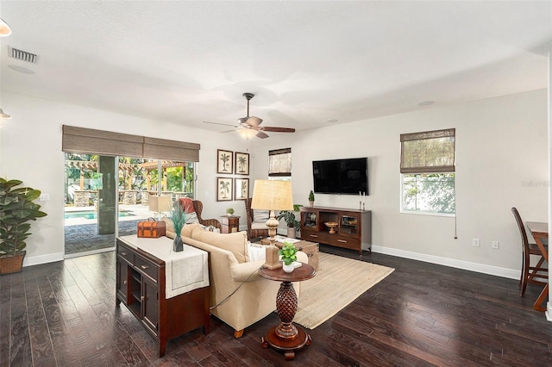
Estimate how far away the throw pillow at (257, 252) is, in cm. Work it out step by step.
Opposite edges: (256, 243), (256, 261)
Physical span ≈ 18.9 cm
Span in the image = 261 - 243 = 18 px
Focal length ≈ 250 px
Depth = focal length · physical span / span in the image = 250 · 18.9 / 18 = 262.5 cm
